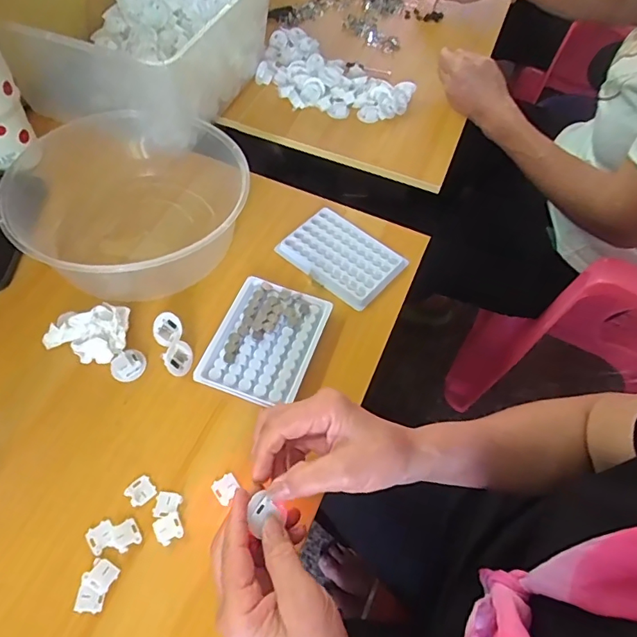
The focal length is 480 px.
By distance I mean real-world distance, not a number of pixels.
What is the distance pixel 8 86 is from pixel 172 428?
0.42m

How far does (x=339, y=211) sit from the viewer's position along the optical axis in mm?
599

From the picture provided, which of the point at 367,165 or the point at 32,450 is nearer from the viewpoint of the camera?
the point at 32,450

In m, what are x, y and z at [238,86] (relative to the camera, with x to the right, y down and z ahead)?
(-0.122, -0.354, 0.725)

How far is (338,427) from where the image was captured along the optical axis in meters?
0.34

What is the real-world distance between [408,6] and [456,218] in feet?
1.40

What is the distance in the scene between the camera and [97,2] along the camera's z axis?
743 mm

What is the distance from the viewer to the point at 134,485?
0.40 meters

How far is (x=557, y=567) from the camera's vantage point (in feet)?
0.92

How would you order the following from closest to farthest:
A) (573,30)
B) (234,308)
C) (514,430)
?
1. (514,430)
2. (234,308)
3. (573,30)

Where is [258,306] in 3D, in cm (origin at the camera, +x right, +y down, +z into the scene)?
(-6.3, -1.2, 49.3)

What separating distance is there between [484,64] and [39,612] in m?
0.80

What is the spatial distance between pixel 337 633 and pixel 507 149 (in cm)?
64.8

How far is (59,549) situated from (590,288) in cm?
66.1

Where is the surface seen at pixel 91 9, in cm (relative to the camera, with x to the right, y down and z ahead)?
(-36.0, -48.9, 74.9)

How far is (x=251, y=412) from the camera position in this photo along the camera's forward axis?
437 mm

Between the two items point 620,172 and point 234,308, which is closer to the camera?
point 234,308

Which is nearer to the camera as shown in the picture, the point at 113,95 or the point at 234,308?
the point at 234,308

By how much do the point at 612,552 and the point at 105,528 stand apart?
353 mm

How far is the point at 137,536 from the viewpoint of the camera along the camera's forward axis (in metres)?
0.38

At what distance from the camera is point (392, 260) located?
554mm

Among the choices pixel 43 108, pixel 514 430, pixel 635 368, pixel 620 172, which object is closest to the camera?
pixel 514 430

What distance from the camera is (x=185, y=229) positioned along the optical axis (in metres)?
0.58
